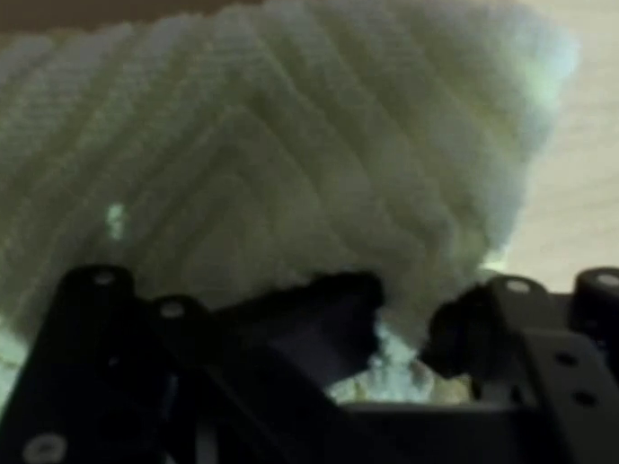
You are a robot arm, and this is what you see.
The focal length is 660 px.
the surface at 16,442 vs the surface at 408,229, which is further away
The surface at 408,229

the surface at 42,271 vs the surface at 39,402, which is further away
The surface at 42,271

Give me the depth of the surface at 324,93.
Around 131 mm

